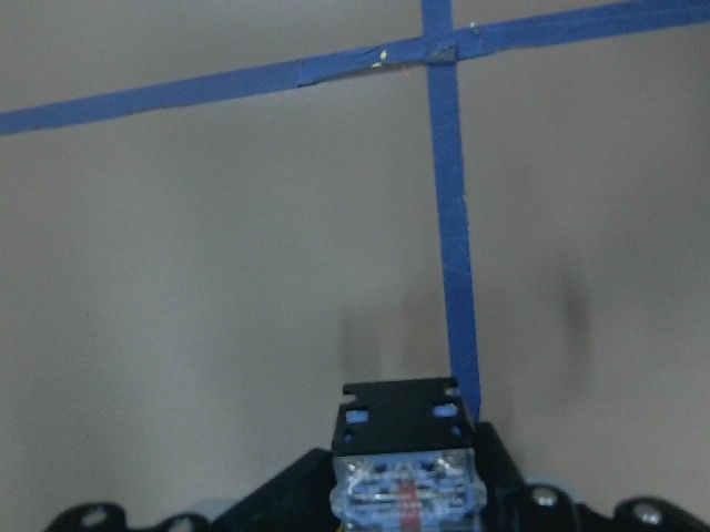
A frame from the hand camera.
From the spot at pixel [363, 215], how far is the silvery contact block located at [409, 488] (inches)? I get 3.8 in.
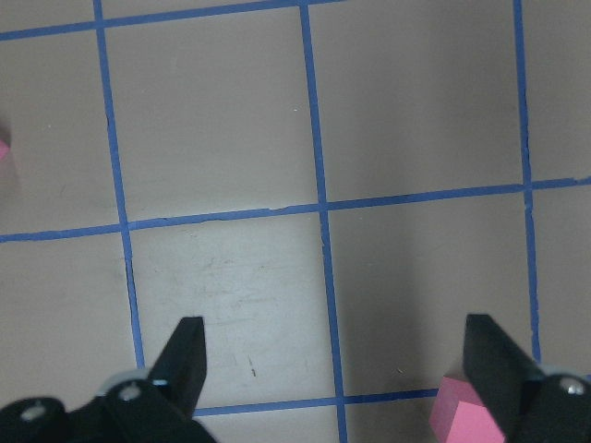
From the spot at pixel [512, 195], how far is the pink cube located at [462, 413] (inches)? I get 9.9 in.
